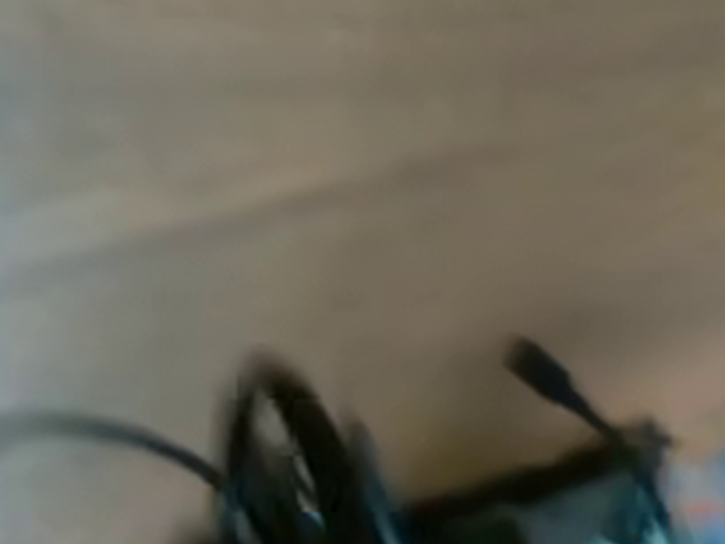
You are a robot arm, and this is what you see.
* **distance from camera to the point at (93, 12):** 34 cm
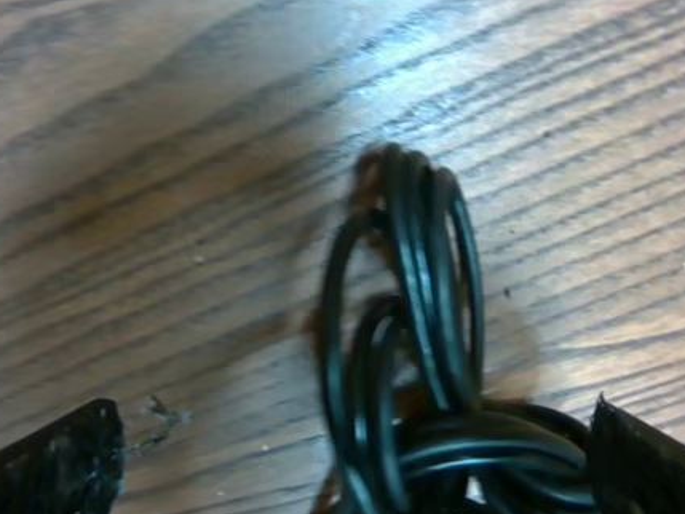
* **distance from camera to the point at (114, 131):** 13 cm
